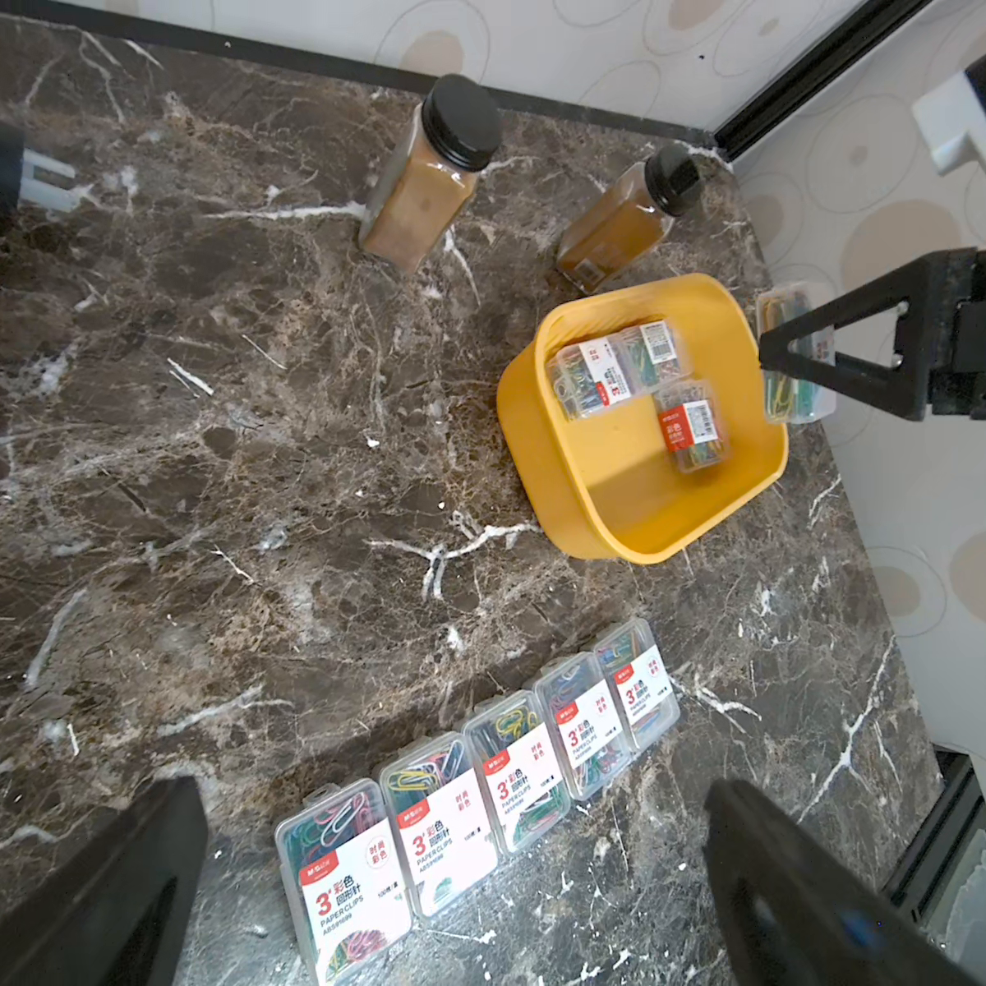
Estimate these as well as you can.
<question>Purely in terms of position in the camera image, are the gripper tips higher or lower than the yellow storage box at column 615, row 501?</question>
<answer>lower</answer>
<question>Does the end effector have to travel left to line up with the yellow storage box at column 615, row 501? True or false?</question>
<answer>false</answer>
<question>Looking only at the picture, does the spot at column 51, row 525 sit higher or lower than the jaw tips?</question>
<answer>higher</answer>
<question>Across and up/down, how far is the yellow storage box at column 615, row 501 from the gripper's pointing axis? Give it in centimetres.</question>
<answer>12.4 cm right, 10.7 cm down</answer>
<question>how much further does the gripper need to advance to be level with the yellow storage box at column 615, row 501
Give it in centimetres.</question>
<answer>30.9 cm</answer>
